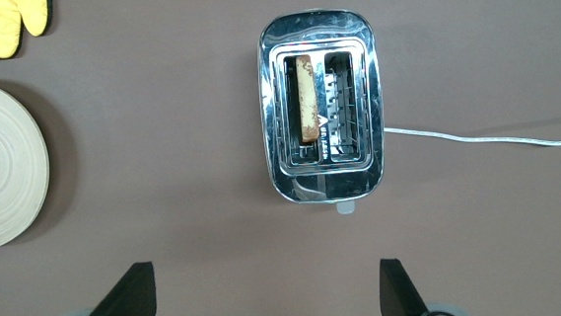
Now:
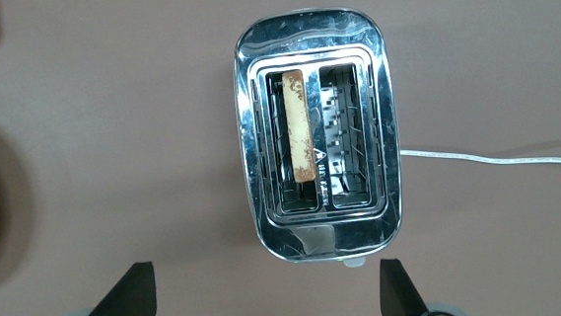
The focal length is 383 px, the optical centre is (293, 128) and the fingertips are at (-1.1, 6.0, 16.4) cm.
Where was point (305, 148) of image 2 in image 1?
[312, 111]
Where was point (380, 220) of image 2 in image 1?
[366, 172]
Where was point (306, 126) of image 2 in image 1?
[313, 95]
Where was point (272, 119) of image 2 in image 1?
[287, 93]
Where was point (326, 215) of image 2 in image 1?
[325, 167]
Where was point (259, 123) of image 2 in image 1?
[277, 95]
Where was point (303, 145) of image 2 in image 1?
[311, 109]
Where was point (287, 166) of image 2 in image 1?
[296, 133]
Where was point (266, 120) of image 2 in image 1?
[282, 93]
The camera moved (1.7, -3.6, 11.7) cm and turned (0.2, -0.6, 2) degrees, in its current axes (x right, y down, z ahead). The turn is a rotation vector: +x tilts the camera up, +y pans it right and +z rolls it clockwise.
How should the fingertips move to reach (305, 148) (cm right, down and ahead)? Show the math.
Same point in image 1: (312, 111)
Lens distortion: small
Without the rotation = (312, 111) rotated by (-0.2, 0.6, -2) degrees = (315, 112)
Parallax in y = 112 - 148 = -36 px
Pixels from centre = 112 - 128 = -16 px
Depth = (focal length * move down - pixels from centre * move ahead) / parallax = (383 * (-3.6) - (-16) * 11.7) / (-36) = (-1378.8 - (-187.2)) / (-36) = -1191.6 / (-36) = 33.1 cm
Right of the camera = (x - centre x) * depth / focal length = (305 - 293) * 33.1 / 383 = 1.0 cm
Down from the camera = (y - centre y) * depth / focal length = (148 - 128) * 33.1 / 383 = 1.7 cm
Offset = (right, down, depth) - fingertips = (1.0, 1.7, 33.1) - (-1.1, 6.0, 16.4) = (2.1, -4.3, 16.7) cm
Between the fingers? no
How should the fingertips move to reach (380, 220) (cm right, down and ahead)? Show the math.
Same point in image 1: (366, 172)
Lens distortion: small
Without the rotation = (366, 172) rotated by (-0.2, 0.6, -2) degrees = (372, 171)
Parallax in y = 171 - 220 = -49 px
Pixels from centre = 171 - 128 = 43 px
Depth = (focal length * move down - pixels from centre * move ahead) / parallax = (383 * (-3.6) - 43 * 11.7) / (-49) = (-1378.8 - 503.1) / (-49) = -1881.9 / (-49) = 38.4 cm
Right of the camera = (x - centre x) * depth / focal length = (380 - 293) * 38.4 / 383 = 8.7 cm
Down from the camera = (y - centre y) * depth / focal length = (220 - 128) * 38.4 / 383 = 9.2 cm
Offset = (right, down, depth) - fingertips = (8.7, 9.2, 38.4) - (-1.1, 6.0, 16.4) = (9.8, 3.2, 22.0) cm
Between the fingers? no
